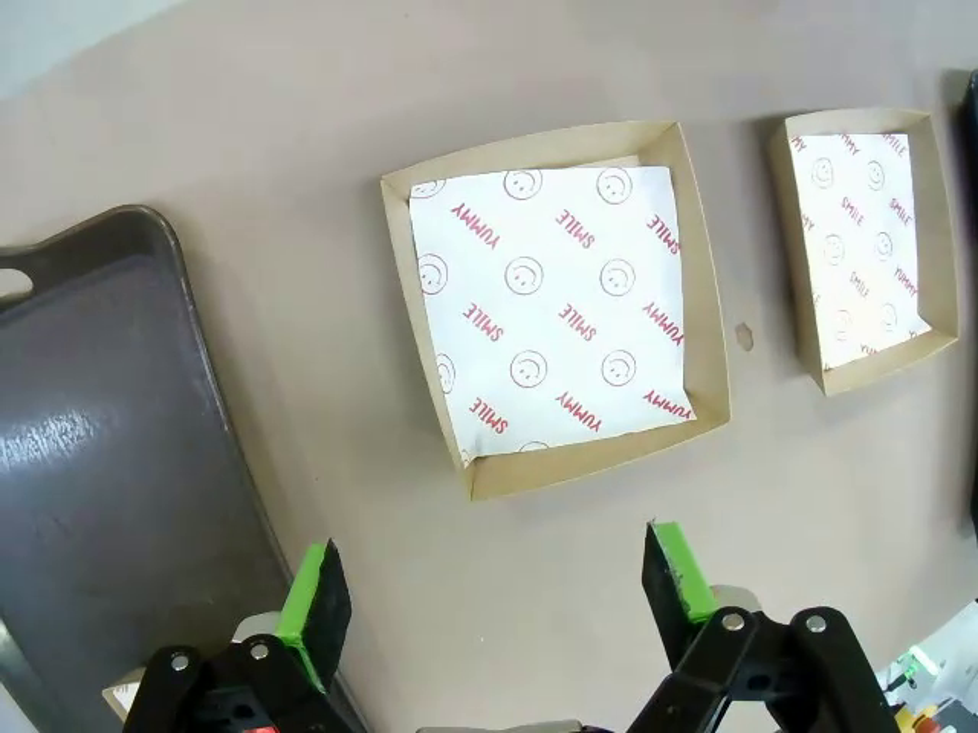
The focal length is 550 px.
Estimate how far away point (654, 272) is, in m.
0.255
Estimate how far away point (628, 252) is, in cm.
25.2
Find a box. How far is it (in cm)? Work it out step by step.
Pixel: (616, 144)
Edge pixels: (526, 137), (603, 469)
Apparent size = sqrt((603 - 526)**2 + (469 - 137)**2) = 341 px
Physical size ~ 15.1 cm
Distance from the camera = focal length * physical size / apparent size = 550 * 15.1 / 341 = 24.4 cm
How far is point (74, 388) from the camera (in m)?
0.230
